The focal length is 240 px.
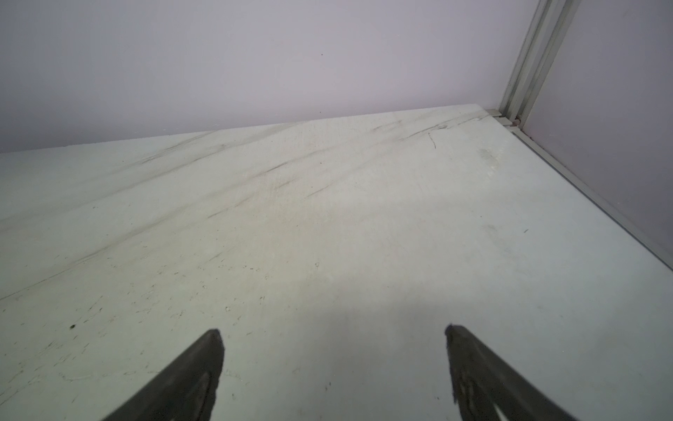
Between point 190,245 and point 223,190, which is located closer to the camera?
point 190,245

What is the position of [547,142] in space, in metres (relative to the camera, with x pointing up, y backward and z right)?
(0.080, -0.323, 0.295)

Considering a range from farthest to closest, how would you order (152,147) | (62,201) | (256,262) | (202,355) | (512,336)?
(152,147) → (62,201) → (256,262) → (512,336) → (202,355)

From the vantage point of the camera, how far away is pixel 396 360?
0.483ft

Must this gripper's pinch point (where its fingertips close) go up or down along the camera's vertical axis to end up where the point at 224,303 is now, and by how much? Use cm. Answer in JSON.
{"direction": "down", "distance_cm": 2.0}

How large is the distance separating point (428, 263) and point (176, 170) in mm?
320

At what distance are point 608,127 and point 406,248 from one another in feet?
0.894

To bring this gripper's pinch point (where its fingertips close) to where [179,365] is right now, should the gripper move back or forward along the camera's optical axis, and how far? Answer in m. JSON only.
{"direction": "back", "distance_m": 0.022}

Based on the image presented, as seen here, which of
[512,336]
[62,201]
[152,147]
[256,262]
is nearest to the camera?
[512,336]

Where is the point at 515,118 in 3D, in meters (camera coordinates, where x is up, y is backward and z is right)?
(0.130, -0.377, 0.294)

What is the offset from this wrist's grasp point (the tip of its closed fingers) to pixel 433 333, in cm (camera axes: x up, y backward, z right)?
(-2.8, -6.2, 6.6)

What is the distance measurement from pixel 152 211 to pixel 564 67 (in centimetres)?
53.0

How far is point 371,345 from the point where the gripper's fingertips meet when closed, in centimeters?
7.3

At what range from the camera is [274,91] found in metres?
0.367

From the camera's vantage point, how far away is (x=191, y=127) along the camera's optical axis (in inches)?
15.61

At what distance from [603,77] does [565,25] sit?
0.088 metres

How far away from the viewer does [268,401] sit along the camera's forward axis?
0.451 ft

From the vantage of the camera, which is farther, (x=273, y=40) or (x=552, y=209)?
(x=273, y=40)

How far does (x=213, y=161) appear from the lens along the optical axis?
12.56 inches

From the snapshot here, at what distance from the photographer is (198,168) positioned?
0.311m

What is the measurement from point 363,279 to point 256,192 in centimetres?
15.4

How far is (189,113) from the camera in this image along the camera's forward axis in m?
0.381

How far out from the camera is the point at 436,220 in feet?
0.732

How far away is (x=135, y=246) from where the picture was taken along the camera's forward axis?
0.226m

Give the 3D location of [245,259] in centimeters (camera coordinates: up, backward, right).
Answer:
(-4.4, -20.8, -7.6)

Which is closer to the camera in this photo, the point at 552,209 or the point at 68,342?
the point at 68,342

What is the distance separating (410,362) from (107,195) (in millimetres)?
361
